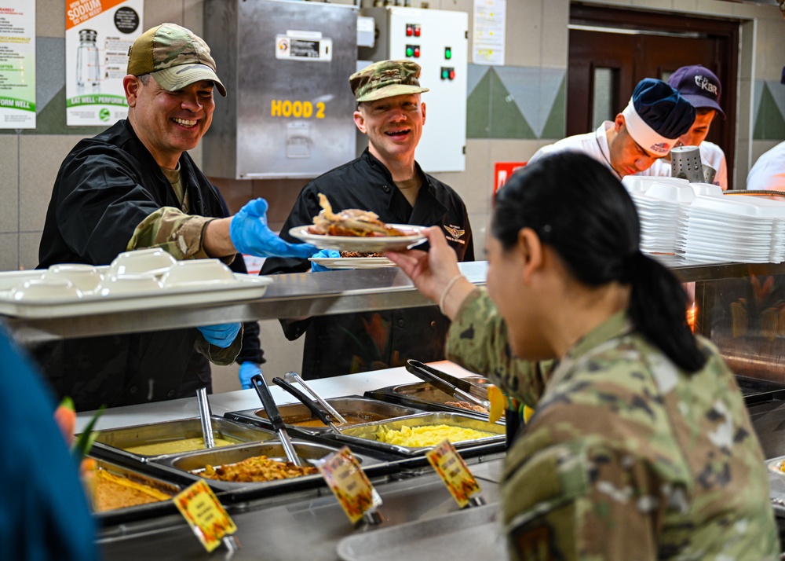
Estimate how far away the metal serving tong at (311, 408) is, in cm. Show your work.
Opposite edges: (274, 377), (340, 432)
Real size ~ 21.5 cm
Apparent size = sqrt((340 - 274)**2 + (432 - 377)**2) = 86 px
Focal length ~ 910 px
Depth = focal length * real size / apparent size = 910 * 21.5 / 86 = 227.5 cm
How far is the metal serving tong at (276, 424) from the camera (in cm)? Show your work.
Opposite edges: (255, 375), (297, 466)
Real size ~ 23.6 cm
Apparent size = sqrt((297 - 255)**2 + (466 - 375)**2) = 100 px
Depth = focal length * real size / apparent size = 910 * 23.6 / 100 = 214.8 cm
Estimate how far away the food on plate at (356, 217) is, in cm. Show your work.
Opposite edges: (318, 213), (404, 235)
Real size ~ 17.1 cm
Apparent size = sqrt((404 - 318)**2 + (235 - 213)**2) = 89 px
Depth = focal length * real size / apparent size = 910 * 17.1 / 89 = 174.8 cm
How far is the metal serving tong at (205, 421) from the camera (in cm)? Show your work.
Opposite edges: (201, 388), (210, 448)
Real size ~ 14.6 cm
Apparent size = sqrt((210 - 201)**2 + (448 - 388)**2) = 61 px
Depth = focal length * real size / apparent size = 910 * 14.6 / 61 = 217.8 cm
